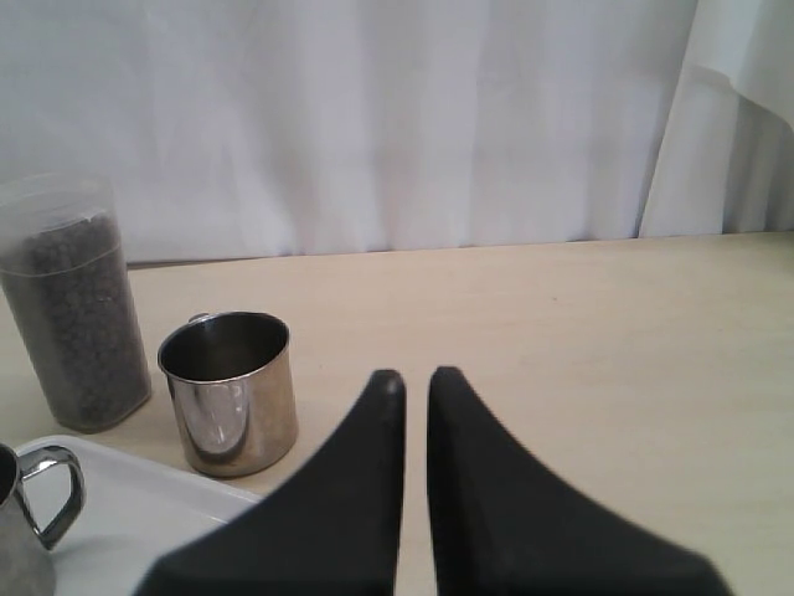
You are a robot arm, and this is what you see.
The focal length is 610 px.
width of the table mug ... 7.6 centimetres
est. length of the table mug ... 11.1 centimetres
